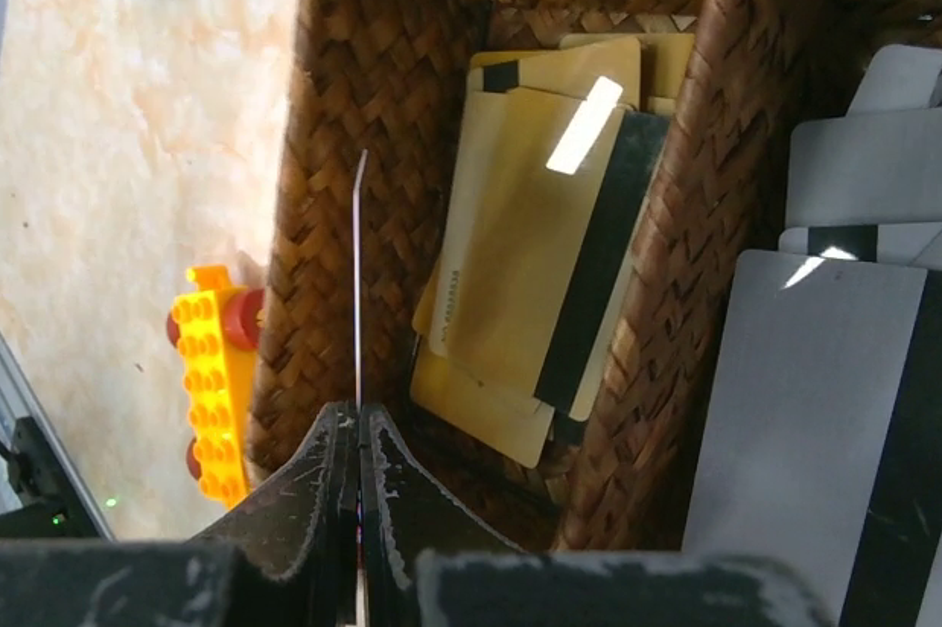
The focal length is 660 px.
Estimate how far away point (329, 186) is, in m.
0.179
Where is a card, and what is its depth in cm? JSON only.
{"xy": [913, 165], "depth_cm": 13.4}
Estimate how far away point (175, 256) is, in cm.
35.0
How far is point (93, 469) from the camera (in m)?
0.455
